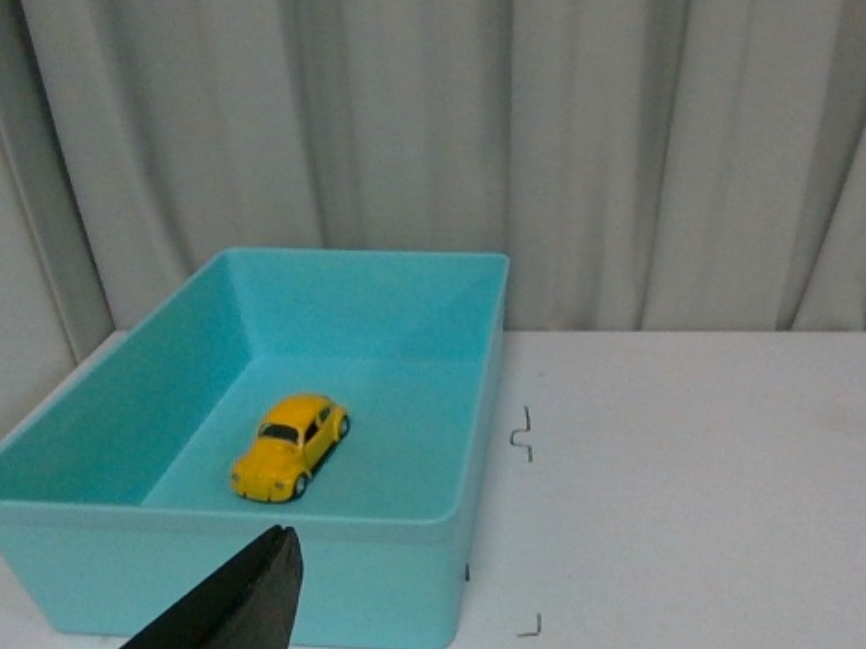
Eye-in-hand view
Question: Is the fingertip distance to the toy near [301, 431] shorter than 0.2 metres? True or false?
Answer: False

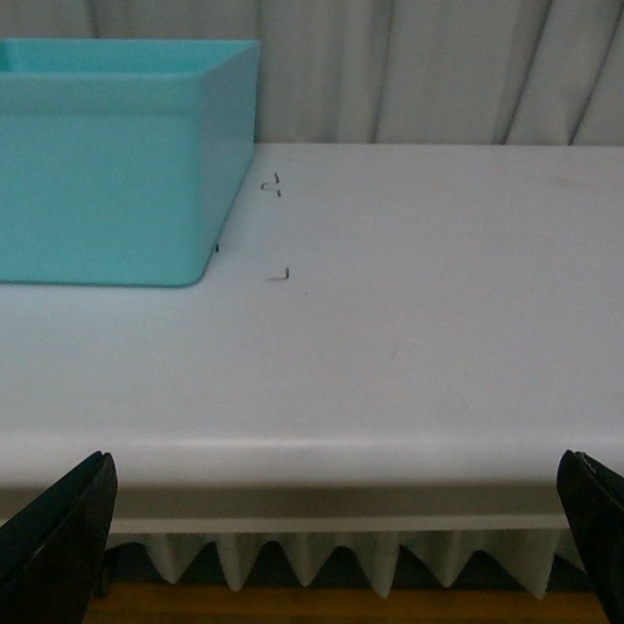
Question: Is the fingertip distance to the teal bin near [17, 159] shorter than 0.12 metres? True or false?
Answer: False

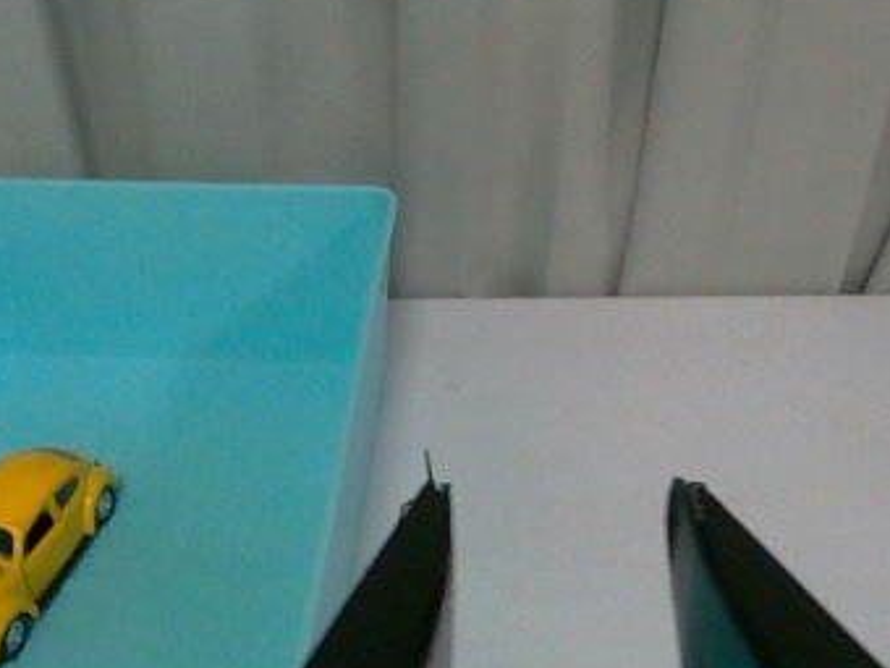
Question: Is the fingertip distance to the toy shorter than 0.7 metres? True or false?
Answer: True

